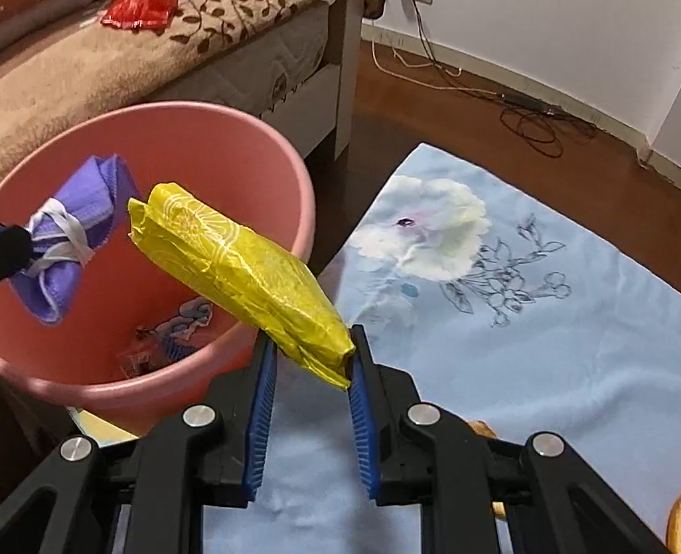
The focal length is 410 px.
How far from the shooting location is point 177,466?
0.209 feet

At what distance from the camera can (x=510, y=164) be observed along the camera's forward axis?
111.6 centimetres

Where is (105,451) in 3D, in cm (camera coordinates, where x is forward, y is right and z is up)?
(6.9, -4.7, -3.8)

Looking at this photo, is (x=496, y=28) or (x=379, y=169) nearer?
(x=379, y=169)

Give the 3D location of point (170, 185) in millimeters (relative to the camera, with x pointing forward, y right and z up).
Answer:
(136, -61, 32)

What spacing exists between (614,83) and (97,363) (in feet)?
5.583

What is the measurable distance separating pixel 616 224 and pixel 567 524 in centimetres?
127.5

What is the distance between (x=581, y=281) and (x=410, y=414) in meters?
0.209

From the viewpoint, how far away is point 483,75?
1389 mm

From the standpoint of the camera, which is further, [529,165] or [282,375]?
[529,165]

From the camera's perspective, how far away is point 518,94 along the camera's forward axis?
1.342m

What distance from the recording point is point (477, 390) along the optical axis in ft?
0.658

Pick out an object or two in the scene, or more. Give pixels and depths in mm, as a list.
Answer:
- bin (263, 159): 255 mm
- crumpled yellow wrapper (243, 272): 114 mm
- light blue floral cloth (549, 318): 225 mm
- bed (4, 99): 293 mm

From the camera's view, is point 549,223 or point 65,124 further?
point 65,124

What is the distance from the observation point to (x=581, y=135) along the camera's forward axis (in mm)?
1262

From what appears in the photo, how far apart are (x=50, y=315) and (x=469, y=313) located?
0.694 ft

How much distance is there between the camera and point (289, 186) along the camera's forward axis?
23.2 centimetres

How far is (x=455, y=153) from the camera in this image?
112.2 centimetres
